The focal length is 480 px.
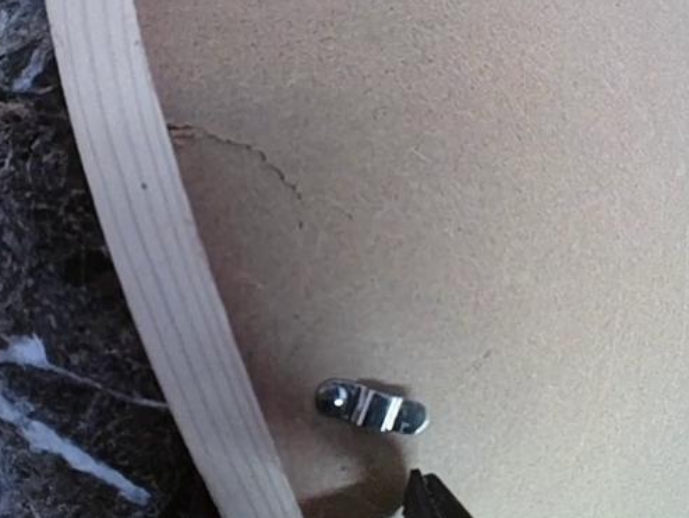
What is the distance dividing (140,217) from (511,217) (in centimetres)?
8.0

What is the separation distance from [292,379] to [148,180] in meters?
0.047

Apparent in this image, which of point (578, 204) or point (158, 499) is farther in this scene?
point (578, 204)

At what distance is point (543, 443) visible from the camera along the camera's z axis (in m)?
0.115

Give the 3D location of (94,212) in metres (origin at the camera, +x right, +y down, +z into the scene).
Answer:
(-0.047, -0.009, 0.082)

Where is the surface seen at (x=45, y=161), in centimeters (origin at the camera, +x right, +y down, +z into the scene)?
(-5.6, -1.8, 7.7)

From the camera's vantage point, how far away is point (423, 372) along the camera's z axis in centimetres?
10.2

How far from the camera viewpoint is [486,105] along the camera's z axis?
105mm

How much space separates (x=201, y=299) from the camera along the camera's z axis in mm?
82

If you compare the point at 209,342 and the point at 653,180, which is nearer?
the point at 209,342

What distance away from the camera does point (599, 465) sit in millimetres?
124

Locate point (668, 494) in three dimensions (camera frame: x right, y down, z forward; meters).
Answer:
(0.128, 0.091, 0.142)

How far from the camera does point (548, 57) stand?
112mm

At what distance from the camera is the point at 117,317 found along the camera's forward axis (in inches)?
3.37

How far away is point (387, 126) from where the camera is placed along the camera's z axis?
3.84 inches

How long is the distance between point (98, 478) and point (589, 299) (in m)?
0.128

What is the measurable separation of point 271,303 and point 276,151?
0.097 ft

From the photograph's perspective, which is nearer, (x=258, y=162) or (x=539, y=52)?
(x=258, y=162)

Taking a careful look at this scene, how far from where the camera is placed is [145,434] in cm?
8.9

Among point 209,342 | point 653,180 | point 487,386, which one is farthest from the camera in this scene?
point 653,180

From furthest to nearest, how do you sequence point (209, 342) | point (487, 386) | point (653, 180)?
point (653, 180)
point (487, 386)
point (209, 342)

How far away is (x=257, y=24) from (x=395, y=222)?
0.164ft

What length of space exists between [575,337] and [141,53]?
0.122 meters
